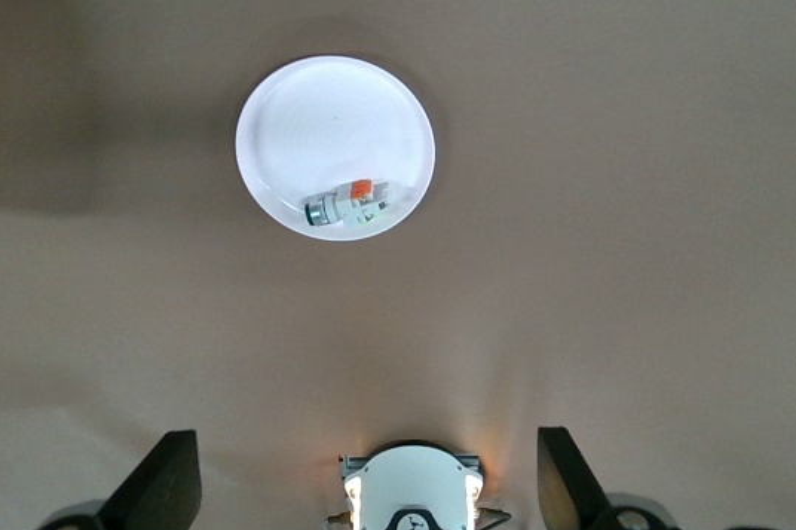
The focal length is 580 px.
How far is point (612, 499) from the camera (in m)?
0.815
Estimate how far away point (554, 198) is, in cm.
57.5
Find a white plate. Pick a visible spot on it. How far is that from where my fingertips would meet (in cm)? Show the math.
Where the fingertips would meet: at (367, 437), depth ≈ 16.4 cm
White plate: at (331, 120), depth ≈ 53.0 cm
Forward = object depth − fingertip depth = 53.0 − 16.4 = 36.6 cm
Right of the fingertips ≈ -5.7 cm
Down from the fingertips ≈ -15.8 cm
Distance = √(forward² + right² + down²) = √(36.6² + (-5.7)² + (-15.8)²) = 40.3 cm
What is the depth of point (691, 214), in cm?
58.4
